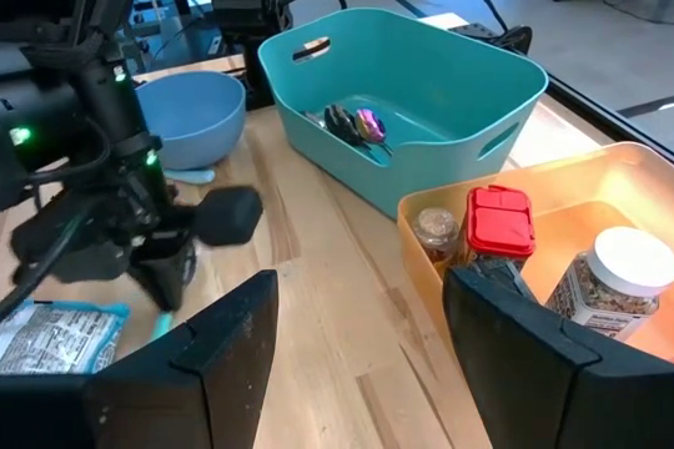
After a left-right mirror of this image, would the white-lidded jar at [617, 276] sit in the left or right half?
Left
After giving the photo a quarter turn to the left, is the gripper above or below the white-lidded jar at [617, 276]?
Below
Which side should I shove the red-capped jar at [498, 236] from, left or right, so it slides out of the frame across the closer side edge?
Left
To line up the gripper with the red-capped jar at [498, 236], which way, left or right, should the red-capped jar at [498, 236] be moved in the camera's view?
Left
